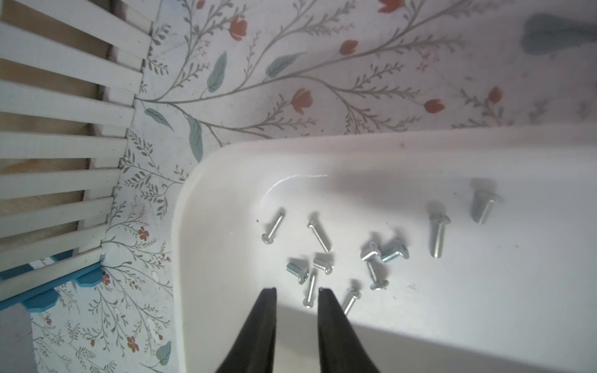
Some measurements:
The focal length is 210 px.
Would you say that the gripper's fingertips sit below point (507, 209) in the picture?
Yes.
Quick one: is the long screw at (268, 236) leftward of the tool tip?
Yes.
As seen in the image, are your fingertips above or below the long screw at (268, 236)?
Below.
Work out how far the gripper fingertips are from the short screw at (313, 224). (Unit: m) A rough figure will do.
0.06
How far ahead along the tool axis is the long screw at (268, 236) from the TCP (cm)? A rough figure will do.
6
